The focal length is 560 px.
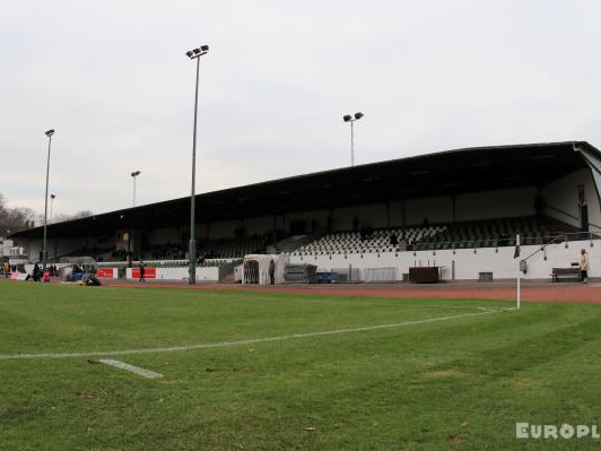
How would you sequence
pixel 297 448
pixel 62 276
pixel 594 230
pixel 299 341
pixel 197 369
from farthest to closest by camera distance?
pixel 62 276
pixel 594 230
pixel 299 341
pixel 197 369
pixel 297 448

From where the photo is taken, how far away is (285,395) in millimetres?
5686

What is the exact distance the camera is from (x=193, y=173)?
1556 inches

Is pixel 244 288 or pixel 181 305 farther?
pixel 244 288

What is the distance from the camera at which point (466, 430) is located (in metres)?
4.59

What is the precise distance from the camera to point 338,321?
520 inches

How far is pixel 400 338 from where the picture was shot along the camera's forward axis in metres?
9.86

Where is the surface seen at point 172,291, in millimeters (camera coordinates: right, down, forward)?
(-7042, 3603, 30821)

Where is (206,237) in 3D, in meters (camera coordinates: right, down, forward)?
(-12.55, 1.66, 74.62)

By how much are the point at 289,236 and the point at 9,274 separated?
1299 inches

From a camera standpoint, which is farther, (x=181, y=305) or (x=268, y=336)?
(x=181, y=305)

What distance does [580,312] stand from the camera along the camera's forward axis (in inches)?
599

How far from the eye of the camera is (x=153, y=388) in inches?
231

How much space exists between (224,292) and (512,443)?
28.1 meters

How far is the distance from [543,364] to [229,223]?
65.1 m

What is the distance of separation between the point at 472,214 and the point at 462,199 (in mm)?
1762

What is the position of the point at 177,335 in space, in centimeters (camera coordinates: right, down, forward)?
(-228, 204, 1042)

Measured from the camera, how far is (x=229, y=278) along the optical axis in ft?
163

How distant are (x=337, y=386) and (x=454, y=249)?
3511cm

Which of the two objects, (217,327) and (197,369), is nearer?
(197,369)

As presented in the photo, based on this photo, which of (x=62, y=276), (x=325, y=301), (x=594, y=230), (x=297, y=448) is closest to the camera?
(x=297, y=448)

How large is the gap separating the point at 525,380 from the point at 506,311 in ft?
33.4

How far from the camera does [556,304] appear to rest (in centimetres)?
1830
